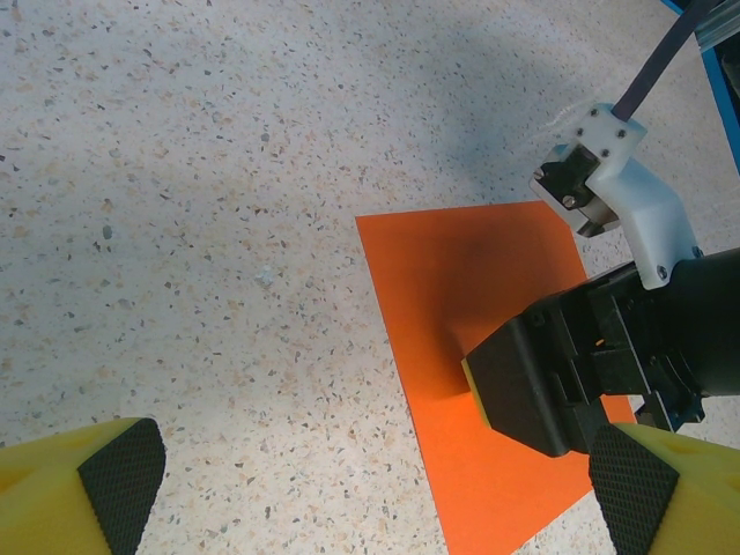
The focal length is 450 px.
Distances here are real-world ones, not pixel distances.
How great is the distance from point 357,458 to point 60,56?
20.8 centimetres

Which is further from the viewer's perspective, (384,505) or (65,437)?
(384,505)

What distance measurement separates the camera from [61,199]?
0.543 feet

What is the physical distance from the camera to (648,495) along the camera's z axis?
7.4 centimetres

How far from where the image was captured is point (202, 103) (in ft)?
0.675

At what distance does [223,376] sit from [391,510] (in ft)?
0.322

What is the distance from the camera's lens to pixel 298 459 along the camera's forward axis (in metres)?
0.187

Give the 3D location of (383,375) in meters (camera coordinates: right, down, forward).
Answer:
(0.006, 0.048, 0.219)

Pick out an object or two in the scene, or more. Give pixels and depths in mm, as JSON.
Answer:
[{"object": "sheet", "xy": [463, 278], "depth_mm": 266}]

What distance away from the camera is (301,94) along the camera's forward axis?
0.778 ft

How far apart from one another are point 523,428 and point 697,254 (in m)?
0.102

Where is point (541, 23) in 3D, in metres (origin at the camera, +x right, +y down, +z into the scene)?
(0.154, -0.227, 0.400)

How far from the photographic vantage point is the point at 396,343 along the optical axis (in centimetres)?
22.8

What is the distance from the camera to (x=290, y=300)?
204mm

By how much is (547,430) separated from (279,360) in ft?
0.380

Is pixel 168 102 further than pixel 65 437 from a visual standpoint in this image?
Yes

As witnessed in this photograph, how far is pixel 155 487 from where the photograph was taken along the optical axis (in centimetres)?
9.0

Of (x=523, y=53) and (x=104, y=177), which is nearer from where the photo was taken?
(x=104, y=177)
